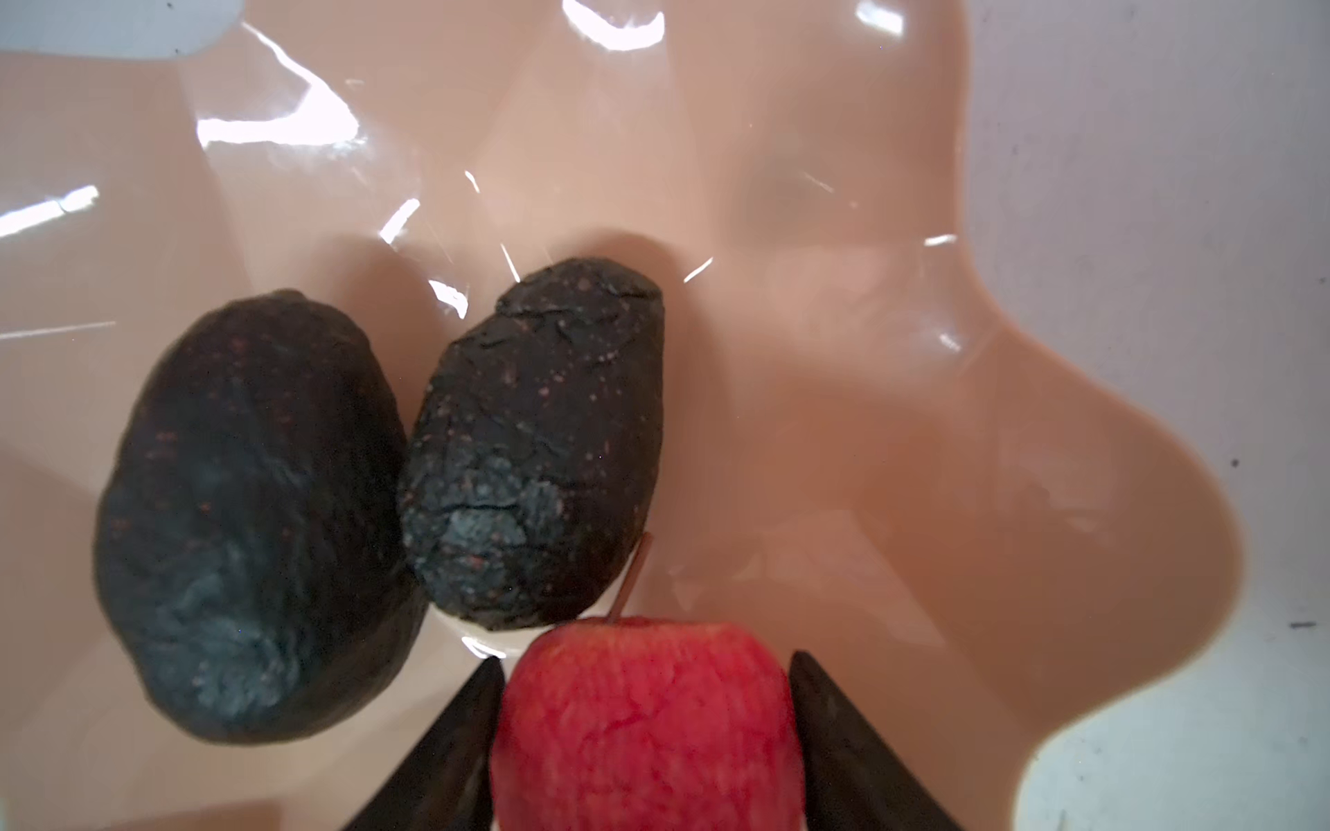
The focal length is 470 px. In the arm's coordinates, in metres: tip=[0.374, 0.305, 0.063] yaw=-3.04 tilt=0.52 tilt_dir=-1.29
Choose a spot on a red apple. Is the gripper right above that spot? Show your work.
Red apple: at (648, 734)
Spot straight below the gripper: (637, 678)
Error right in the image ~ 0.004 m
Error up in the image ~ 0.004 m
Image right, in the arm's axes = (cos(yaw), sin(yaw)) = (cos(-3.04), sin(-3.04)) = (-0.995, -0.101)
Image up, in the arm's axes = (-sin(yaw), cos(yaw)) = (0.101, -0.995)
Move = error right * image right + error up * image up = 0.004 * (-0.995, -0.101) + 0.004 * (0.101, -0.995) = (-0.004, -0.004) m
Target = tip + move = (0.374, 0.305) + (-0.004, -0.004) = (0.370, 0.301) m
Distance to move = sqrt((-0.004)**2 + (-0.004)**2) = 0.006 m
Lined up (within 0.02 m)? 0.006 < 0.02, so yes
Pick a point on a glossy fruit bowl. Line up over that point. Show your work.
Glossy fruit bowl: at (409, 165)
Spot straight below the gripper: (637, 678)
Error right in the image ~ -0.056 m
Error up in the image ~ 0.107 m
Image right, in the arm's axes = (cos(yaw), sin(yaw)) = (cos(-3.04), sin(-3.04)) = (-0.995, -0.101)
Image up, in the arm's axes = (-sin(yaw), cos(yaw)) = (0.101, -0.995)
Move = error right * image right + error up * image up = -0.056 * (-0.995, -0.101) + 0.107 * (0.101, -0.995) = (0.067, -0.101) m
Target = tip + move = (0.374, 0.305) + (0.067, -0.101) = (0.441, 0.204) m
Distance to move = sqrt(0.067**2 + (-0.101)**2) = 0.121 m
Already lined up (within 0.02 m)? 0.121 >= 0.02, so no
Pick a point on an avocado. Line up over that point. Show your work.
Avocado: at (260, 595)
Spot straight below the gripper: (637, 678)
Error right in the image ~ -0.074 m
Error up in the image ~ 0.017 m
Image right, in the arm's axes = (cos(yaw), sin(yaw)) = (cos(-3.04), sin(-3.04)) = (-0.995, -0.101)
Image up, in the arm's axes = (-sin(yaw), cos(yaw)) = (0.101, -0.995)
Move = error right * image right + error up * image up = -0.074 * (-0.995, -0.101) + 0.017 * (0.101, -0.995) = (0.075, -0.009) m
Target = tip + move = (0.374, 0.305) + (0.075, -0.009) = (0.449, 0.296) m
Distance to move = sqrt(0.075**2 + (-0.009)**2) = 0.076 m
Already lined up (within 0.02 m)? 0.076 >= 0.02, so no
